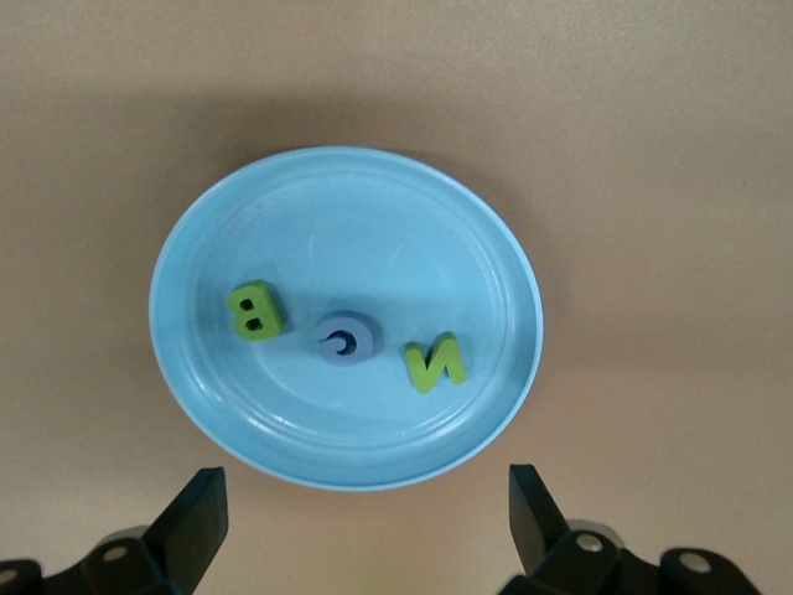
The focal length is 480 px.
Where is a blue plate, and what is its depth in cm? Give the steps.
Position in the image: (348, 223)
Opposite edges: (149, 318), (542, 318)
Size in pixels = 542 - 149 = 393 px
Real size: about 19.3 cm
Depth = focal length * real size / size in pixels = 480 * 19.3 / 393 = 23.6 cm
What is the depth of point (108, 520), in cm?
33.7
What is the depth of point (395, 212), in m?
0.233
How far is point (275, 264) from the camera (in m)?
0.247
